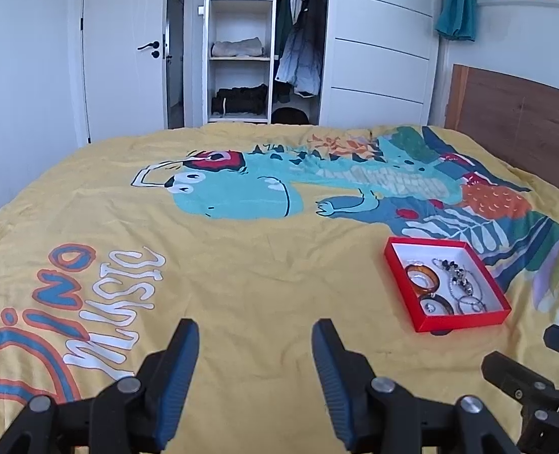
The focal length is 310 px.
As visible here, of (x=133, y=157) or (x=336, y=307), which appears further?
(x=133, y=157)

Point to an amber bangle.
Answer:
(423,279)

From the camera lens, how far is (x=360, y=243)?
2.013 feet

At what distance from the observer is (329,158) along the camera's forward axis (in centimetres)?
106.4

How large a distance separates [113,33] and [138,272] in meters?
2.032

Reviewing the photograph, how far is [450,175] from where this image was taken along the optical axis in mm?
964

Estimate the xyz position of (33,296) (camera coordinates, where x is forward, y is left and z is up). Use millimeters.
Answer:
(388, 408, -111)

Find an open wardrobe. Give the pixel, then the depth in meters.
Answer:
(261, 32), 1.842 meters

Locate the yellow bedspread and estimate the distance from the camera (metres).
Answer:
[261,289], 0.489 metres

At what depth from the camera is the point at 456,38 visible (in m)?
1.329

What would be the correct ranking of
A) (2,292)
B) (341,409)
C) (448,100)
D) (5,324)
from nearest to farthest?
(341,409)
(5,324)
(2,292)
(448,100)

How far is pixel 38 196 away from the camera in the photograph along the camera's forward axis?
0.728 m

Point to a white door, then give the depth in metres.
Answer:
(129, 47), 1.638 metres

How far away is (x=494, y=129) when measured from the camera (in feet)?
3.869

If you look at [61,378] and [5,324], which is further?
[5,324]

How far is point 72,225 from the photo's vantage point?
0.584m

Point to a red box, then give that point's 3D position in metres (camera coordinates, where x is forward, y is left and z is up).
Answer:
[462, 324], at (0.423, -0.302, -0.152)

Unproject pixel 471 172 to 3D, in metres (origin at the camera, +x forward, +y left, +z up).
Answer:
(0.942, -0.686, 0.202)

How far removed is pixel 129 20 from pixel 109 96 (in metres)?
0.590

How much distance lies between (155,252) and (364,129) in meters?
1.226

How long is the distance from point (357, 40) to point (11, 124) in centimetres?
207.6

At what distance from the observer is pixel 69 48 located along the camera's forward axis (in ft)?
5.545
